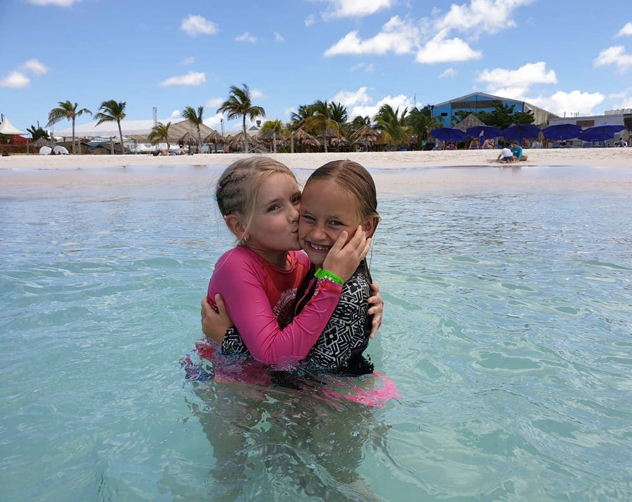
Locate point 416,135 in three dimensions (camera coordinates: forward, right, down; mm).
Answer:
(56406, 11616, -13291)

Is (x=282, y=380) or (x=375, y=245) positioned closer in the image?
(x=282, y=380)

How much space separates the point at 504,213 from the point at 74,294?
7.22 meters

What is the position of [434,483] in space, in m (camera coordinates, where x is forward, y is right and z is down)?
(1.81, 0.44, 0.86)

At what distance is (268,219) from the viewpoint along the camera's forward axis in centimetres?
203

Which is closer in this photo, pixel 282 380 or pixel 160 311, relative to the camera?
pixel 282 380

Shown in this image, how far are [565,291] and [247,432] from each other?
3177mm

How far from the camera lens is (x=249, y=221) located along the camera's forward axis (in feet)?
6.70

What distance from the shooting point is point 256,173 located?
2049 millimetres

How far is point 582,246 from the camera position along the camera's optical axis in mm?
5746

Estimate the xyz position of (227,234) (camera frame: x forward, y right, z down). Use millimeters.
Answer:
(6910, -1254, -236)

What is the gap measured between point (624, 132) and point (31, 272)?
59.7 metres

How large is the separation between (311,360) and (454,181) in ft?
49.3

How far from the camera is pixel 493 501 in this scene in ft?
5.56

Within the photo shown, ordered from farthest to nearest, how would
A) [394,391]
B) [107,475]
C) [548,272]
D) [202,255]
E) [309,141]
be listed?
[309,141], [202,255], [548,272], [394,391], [107,475]

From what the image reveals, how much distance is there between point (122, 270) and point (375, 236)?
3.36m

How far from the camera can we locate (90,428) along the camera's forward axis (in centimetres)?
218

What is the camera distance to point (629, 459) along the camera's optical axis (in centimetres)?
187

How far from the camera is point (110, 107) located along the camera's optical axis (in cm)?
5491

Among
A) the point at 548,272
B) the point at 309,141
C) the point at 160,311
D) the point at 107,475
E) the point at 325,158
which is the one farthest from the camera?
the point at 309,141

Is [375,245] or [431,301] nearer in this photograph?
[431,301]

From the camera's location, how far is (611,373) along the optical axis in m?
2.62

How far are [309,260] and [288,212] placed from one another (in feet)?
1.56
